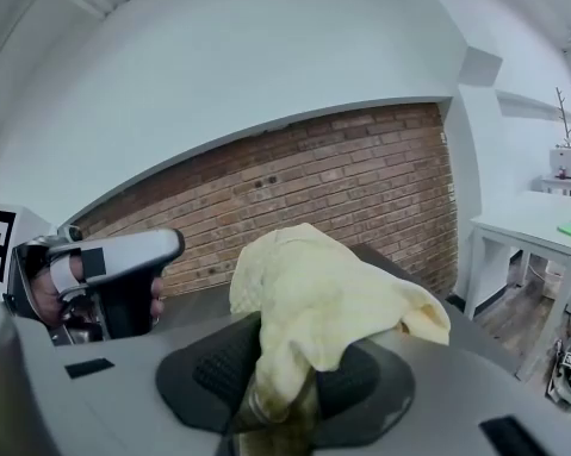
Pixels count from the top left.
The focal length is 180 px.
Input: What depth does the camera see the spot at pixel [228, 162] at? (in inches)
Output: about 31.7 inches
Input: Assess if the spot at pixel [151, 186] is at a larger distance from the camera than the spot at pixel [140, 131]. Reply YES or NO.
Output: YES
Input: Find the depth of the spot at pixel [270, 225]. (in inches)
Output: about 34.4 inches
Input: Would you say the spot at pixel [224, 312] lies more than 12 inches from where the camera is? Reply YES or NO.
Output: YES
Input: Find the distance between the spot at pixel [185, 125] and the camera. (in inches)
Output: about 25.3 inches
